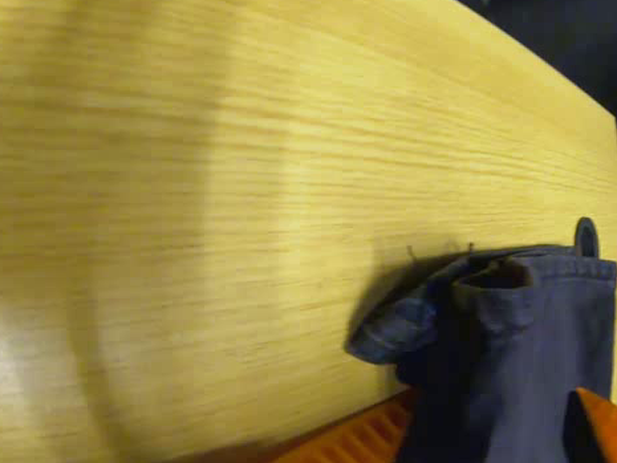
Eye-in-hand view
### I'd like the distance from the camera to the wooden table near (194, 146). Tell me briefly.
0.104 metres.

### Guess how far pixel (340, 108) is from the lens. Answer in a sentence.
It's 0.132 metres away.

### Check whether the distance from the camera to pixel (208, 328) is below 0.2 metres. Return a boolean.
True

